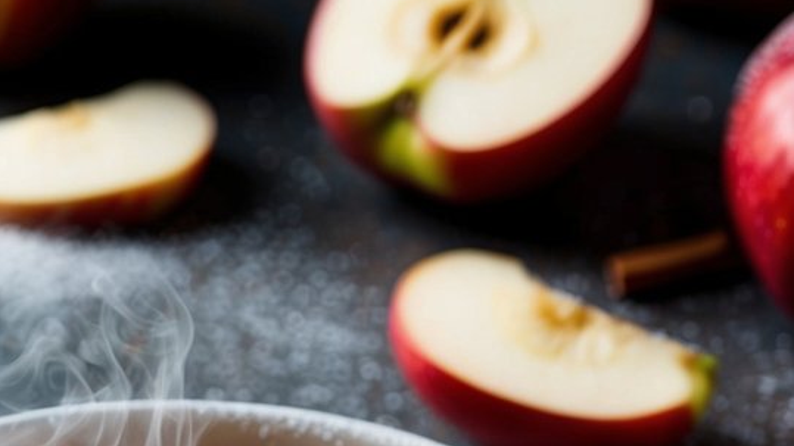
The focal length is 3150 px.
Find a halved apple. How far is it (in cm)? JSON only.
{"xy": [476, 46], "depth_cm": 73.4}
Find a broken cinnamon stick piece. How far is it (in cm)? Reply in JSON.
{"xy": [670, 265], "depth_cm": 72.3}
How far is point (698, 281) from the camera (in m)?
0.729
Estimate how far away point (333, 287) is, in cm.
72.4
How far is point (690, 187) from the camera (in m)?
0.762
